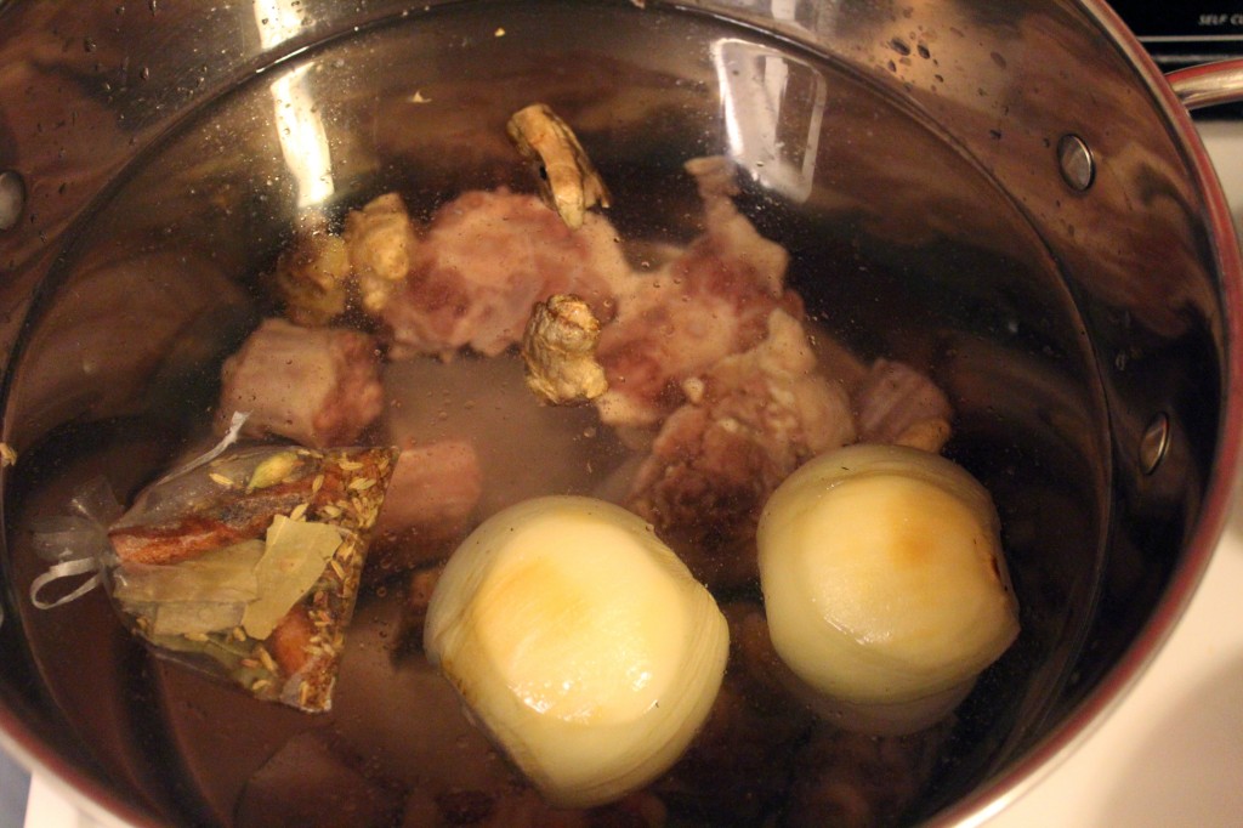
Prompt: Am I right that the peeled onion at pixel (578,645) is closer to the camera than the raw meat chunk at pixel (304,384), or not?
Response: Yes

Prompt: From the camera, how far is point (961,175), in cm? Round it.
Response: 51 centimeters

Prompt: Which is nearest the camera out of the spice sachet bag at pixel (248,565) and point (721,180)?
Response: The spice sachet bag at pixel (248,565)

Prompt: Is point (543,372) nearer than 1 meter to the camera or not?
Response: Yes

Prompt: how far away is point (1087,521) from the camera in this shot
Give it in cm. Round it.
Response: 44 centimeters

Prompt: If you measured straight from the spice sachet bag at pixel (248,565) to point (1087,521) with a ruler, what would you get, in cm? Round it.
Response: 26 centimeters

